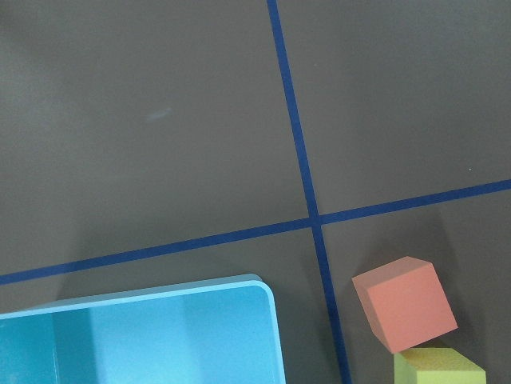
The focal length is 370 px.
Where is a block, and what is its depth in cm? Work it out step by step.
Position in the image: (402, 295)
Edges: (389, 263), (420, 343)
Size in pixels = √((420 - 389)² + (343 - 263)²) = 86 px
True size ≈ 7.7 cm
Distance from the camera = focal length × true size / size in pixels = 370 × 7.7 / 86 = 33.1 cm
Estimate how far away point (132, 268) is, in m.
0.39
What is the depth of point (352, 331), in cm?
38.4
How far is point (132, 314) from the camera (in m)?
0.39
